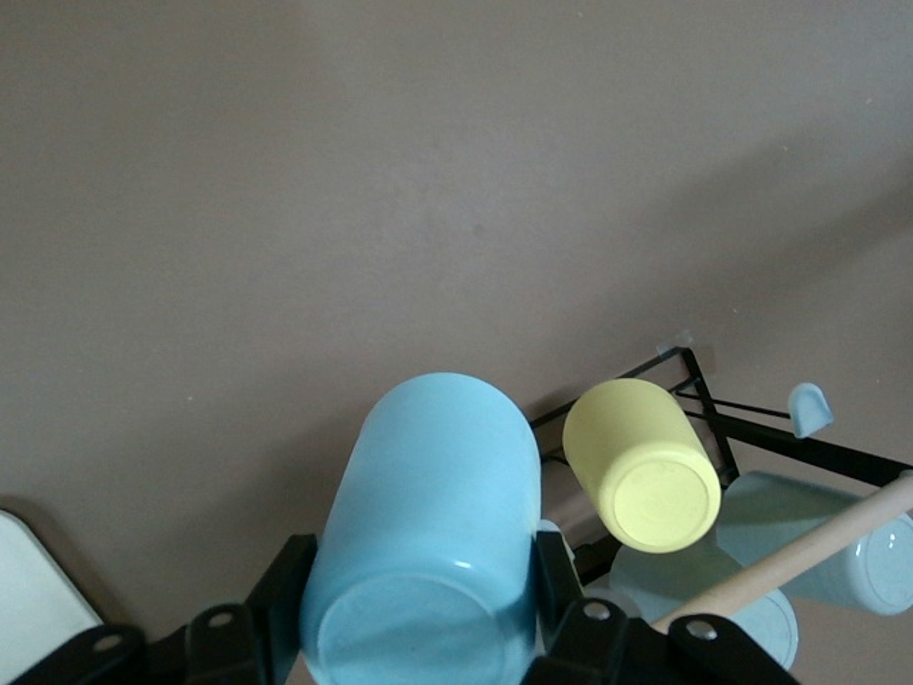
Suppose a bug flipped the camera feed horizontally. Would the yellow cup located at 638,460 then show up to the right or left of the light blue cup located at 420,588?
=> Left
If a sideways scanning beam hits the light blue cup located at 420,588 after the yellow cup located at 638,460, is it travelling toward the left or right?
=> Left
With only the camera's flash lighting them and equally reflective surfaces, which should I tell someone will look brighter, the yellow cup located at 638,460 or the light blue cup located at 420,588?
=> The light blue cup
